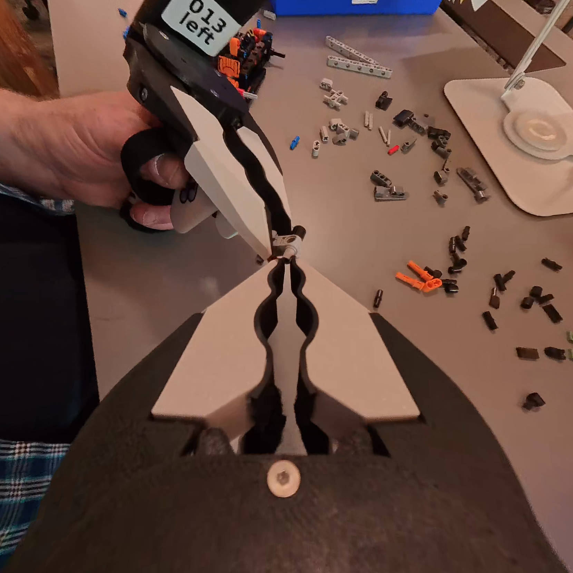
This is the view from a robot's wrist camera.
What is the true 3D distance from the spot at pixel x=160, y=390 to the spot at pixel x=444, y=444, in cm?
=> 6.6 cm
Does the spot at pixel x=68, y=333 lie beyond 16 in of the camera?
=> no
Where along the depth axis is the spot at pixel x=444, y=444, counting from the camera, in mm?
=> 58 mm
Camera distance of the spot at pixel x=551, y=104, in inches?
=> 14.5 in
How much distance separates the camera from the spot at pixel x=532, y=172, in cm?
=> 31.6 cm
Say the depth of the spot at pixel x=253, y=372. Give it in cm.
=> 7.3 cm
